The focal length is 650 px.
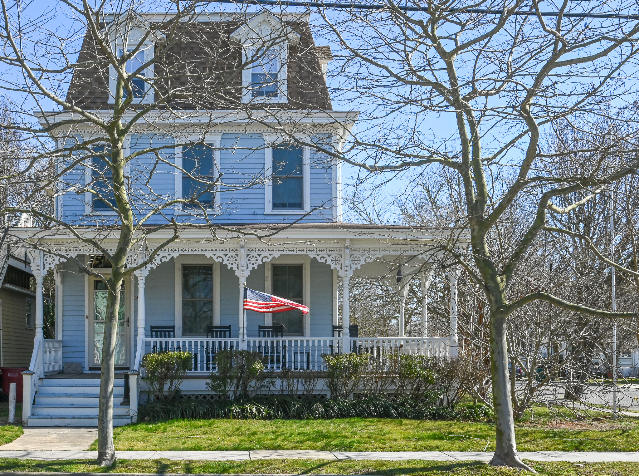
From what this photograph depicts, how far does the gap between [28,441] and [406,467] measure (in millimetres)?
6440

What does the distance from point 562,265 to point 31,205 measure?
11327 millimetres

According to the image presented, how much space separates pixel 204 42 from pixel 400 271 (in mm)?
7762

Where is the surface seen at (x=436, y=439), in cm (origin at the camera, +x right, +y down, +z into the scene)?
(200, 344, 1107)

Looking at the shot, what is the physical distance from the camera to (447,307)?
17.3 metres

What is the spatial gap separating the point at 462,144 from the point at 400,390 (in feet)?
22.1

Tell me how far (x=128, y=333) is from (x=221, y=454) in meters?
7.03

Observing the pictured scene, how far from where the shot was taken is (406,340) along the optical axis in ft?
47.7

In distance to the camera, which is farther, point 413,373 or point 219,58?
point 413,373

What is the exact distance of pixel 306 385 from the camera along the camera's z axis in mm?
14062

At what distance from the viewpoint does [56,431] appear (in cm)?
1177

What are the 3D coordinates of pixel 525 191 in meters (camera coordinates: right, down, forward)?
(2.99, -0.67, 9.40)

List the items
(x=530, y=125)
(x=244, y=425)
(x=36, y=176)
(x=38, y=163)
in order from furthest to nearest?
1. (x=38, y=163)
2. (x=244, y=425)
3. (x=36, y=176)
4. (x=530, y=125)

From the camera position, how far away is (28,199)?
865 cm

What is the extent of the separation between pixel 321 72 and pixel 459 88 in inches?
186

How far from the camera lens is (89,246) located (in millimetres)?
14367

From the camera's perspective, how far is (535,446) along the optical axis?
10648 millimetres

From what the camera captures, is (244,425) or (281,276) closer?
(244,425)

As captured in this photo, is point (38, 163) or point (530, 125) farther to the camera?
point (38, 163)

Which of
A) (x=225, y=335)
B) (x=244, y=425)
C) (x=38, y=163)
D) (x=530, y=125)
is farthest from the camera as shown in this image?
(x=38, y=163)

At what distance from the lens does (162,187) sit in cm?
1620

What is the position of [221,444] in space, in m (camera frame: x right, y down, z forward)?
(-1.58, 3.32, 10.41)

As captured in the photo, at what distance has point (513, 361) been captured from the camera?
1227 centimetres
